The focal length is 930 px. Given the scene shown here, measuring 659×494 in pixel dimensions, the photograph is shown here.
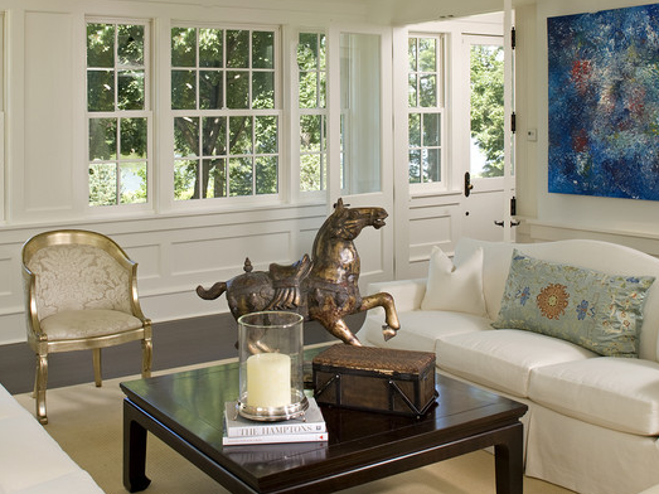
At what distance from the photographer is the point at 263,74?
7.56 meters

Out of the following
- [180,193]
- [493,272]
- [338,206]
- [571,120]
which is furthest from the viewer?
[180,193]

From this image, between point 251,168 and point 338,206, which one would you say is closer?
point 338,206

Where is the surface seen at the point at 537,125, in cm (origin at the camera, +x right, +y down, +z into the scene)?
(142, -83, 644)

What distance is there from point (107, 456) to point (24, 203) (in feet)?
9.28

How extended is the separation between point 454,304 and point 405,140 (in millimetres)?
3257

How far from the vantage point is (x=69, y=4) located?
6.50 m

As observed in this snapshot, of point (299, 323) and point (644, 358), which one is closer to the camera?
point (299, 323)

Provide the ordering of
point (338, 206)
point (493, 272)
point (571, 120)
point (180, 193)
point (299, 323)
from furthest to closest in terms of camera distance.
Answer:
point (180, 193), point (571, 120), point (493, 272), point (338, 206), point (299, 323)

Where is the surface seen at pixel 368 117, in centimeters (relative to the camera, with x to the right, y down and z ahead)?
(32, -108, 783)

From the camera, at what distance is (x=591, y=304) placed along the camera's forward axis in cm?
415

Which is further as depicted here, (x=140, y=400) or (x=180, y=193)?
(x=180, y=193)

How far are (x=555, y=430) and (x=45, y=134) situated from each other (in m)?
4.23

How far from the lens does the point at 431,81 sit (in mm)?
8528

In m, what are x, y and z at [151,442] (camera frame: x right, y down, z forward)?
(-0.83, 0.91, 4.30)

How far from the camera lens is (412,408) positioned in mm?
3317

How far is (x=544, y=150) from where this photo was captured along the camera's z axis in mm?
6260

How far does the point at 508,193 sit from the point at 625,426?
250cm

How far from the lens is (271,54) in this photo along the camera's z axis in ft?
24.9

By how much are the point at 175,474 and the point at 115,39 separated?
12.9 feet

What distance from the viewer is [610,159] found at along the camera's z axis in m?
5.73

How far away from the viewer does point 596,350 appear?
408 cm

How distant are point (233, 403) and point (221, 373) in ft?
2.03
